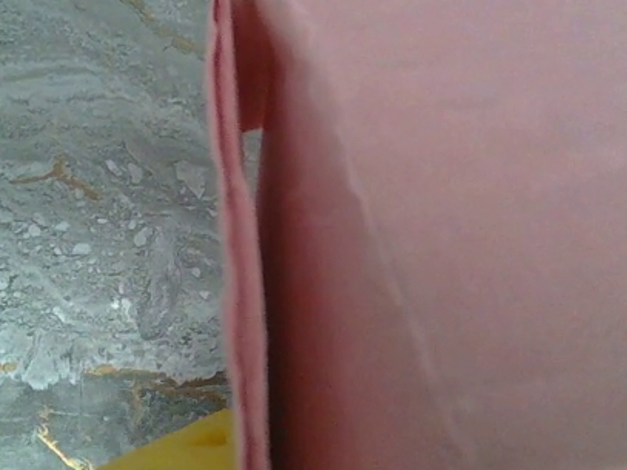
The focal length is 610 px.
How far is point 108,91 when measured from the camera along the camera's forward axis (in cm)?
15.1

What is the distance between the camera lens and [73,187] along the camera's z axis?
0.149 meters

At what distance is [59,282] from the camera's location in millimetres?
149

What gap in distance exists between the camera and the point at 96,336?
0.155m

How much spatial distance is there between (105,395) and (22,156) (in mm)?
66

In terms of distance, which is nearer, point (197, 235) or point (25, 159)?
point (25, 159)

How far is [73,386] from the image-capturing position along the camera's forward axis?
15.3cm

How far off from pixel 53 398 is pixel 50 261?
1.40 inches

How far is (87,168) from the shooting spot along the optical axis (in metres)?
0.150

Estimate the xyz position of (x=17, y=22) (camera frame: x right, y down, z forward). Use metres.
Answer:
(-0.072, -0.052, 0.139)

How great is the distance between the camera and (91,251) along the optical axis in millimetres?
152

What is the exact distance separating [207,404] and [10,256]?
6.8cm

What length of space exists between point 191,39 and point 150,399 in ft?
0.325

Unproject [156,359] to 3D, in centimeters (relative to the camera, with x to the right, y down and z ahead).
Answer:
(-4.3, 3.4, 16.3)

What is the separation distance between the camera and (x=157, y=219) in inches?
6.31
